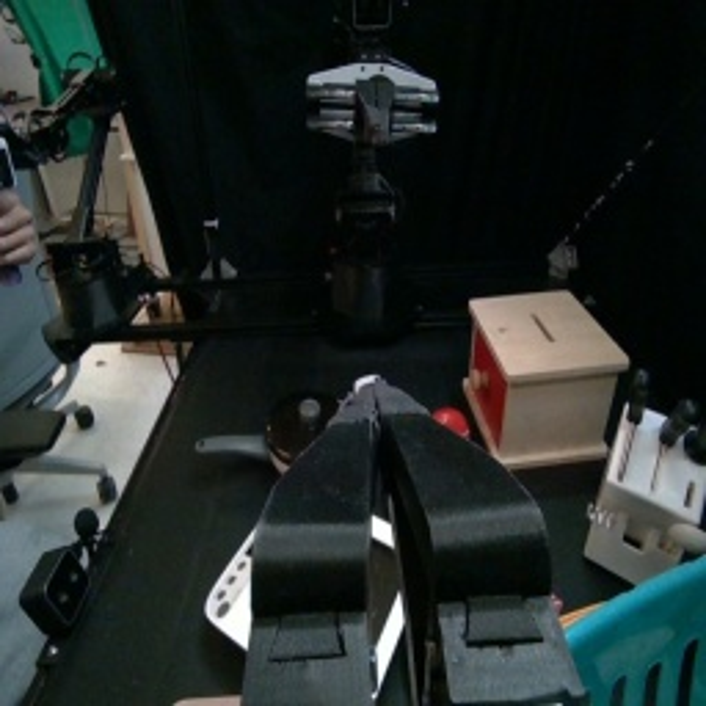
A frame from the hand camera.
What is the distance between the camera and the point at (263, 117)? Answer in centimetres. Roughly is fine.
about 78cm

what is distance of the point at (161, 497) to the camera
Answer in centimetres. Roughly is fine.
about 52cm

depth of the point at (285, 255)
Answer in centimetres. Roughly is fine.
about 88cm

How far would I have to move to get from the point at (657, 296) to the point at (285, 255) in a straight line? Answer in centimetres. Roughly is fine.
about 66cm

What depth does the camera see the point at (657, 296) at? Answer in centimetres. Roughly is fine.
about 68cm

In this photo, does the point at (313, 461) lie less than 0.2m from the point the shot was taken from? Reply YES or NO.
YES

